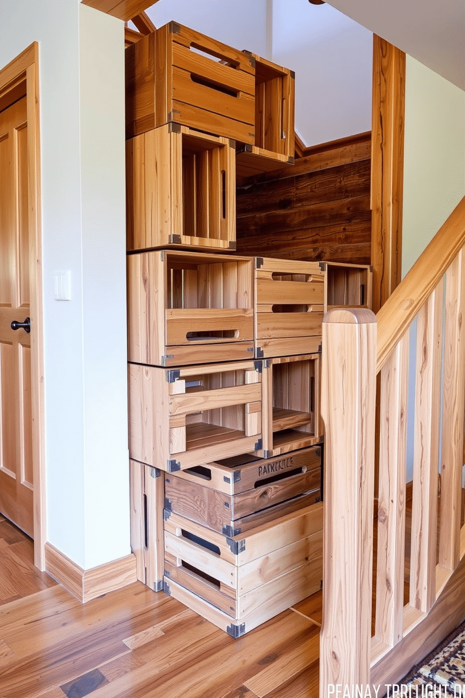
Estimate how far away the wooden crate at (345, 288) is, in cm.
270.9
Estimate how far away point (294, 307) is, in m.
2.107
